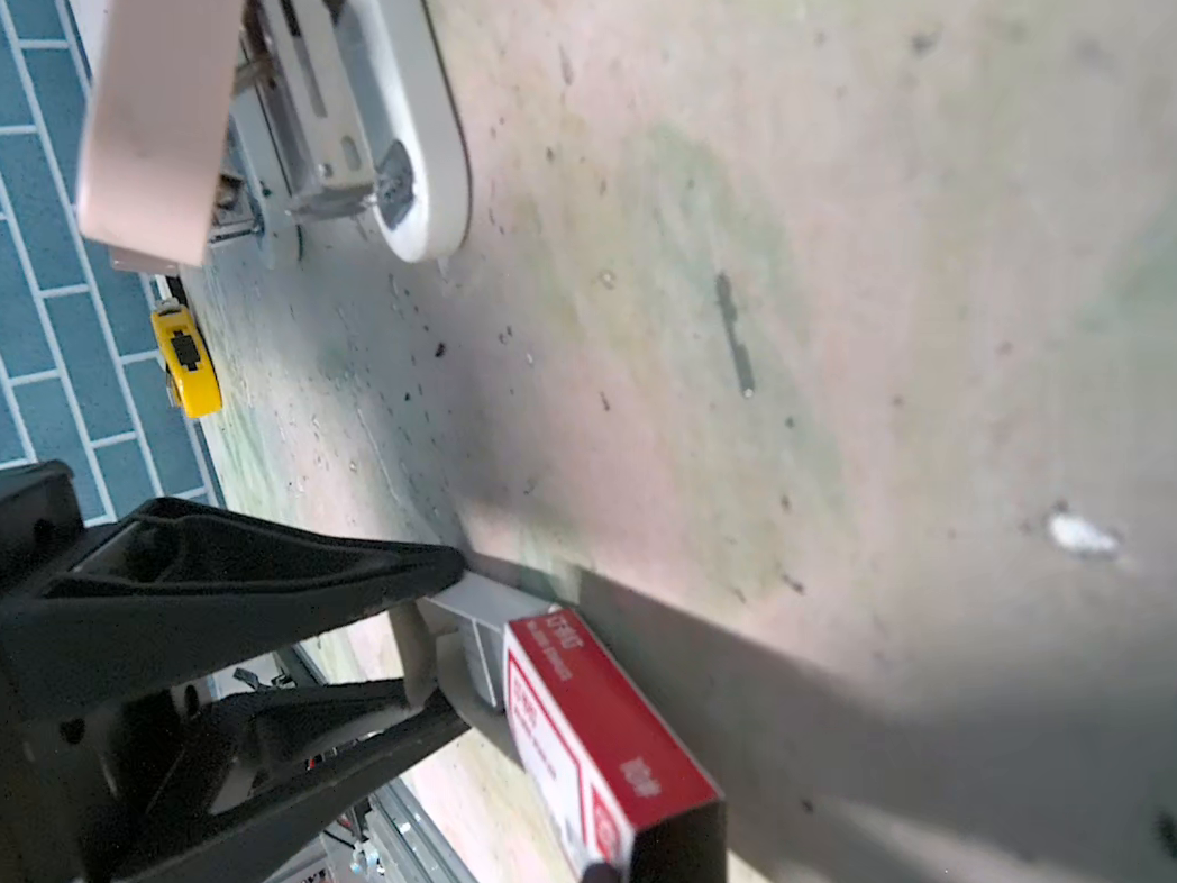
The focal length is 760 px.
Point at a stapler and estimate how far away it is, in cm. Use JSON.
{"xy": [324, 73], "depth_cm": 11.6}
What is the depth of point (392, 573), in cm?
14.6
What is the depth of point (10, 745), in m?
0.116
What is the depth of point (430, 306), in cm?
15.1
